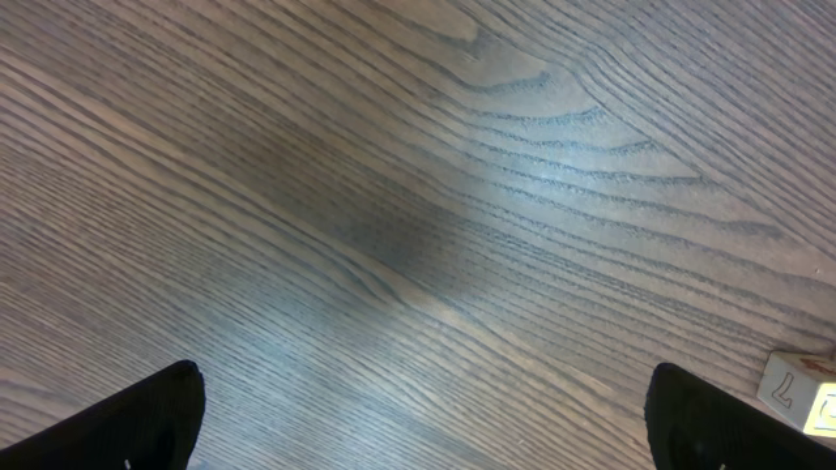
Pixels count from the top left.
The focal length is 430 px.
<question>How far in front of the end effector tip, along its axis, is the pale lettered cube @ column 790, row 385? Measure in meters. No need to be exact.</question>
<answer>0.09 meters or so.</answer>
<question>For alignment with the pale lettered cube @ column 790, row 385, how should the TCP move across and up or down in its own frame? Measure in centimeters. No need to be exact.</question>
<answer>Move the gripper 19 centimeters right and 9 centimeters down.</answer>
